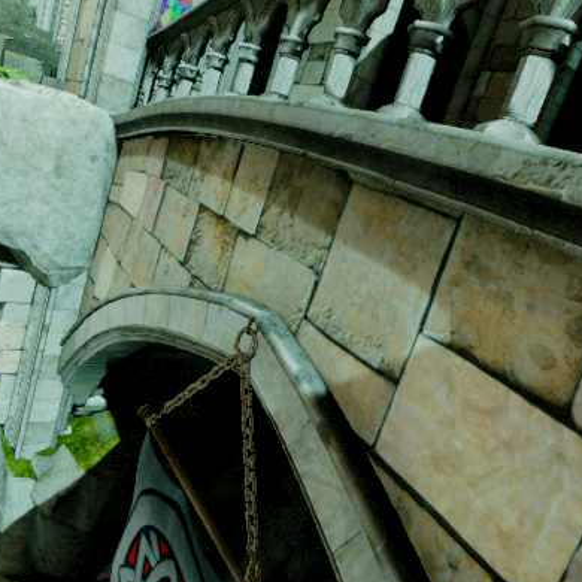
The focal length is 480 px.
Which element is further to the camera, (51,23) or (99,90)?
(51,23)

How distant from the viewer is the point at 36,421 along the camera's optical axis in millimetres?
7466

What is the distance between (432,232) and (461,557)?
4.44ft

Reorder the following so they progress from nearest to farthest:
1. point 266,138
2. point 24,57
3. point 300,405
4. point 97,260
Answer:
1. point 300,405
2. point 266,138
3. point 97,260
4. point 24,57

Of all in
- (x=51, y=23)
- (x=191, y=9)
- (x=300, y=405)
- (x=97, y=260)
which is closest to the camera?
(x=300, y=405)

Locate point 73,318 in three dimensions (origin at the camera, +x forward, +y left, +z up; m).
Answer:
(7.10, 3.35, -0.40)

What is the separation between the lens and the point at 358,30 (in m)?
3.11

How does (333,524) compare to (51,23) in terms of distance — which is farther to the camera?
(51,23)

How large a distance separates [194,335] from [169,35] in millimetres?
4186

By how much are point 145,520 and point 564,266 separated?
354 cm

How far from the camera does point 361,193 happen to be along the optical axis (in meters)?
2.68

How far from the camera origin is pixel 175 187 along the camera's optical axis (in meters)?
4.70

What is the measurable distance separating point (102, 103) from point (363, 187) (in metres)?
4.93

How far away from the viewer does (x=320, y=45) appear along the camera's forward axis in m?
8.86

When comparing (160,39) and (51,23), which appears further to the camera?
(51,23)

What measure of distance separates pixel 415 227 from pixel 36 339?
21.4 ft

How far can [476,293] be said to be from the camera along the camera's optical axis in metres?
2.14

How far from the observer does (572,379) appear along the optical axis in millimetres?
1848

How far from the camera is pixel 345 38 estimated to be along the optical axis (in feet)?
10.3

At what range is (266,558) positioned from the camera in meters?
11.6

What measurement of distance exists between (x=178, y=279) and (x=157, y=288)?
0.70 feet

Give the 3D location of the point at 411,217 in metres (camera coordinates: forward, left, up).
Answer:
(2.42, -0.58, 0.38)

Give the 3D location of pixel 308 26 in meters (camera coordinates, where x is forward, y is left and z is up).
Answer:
(3.57, -0.13, 2.09)
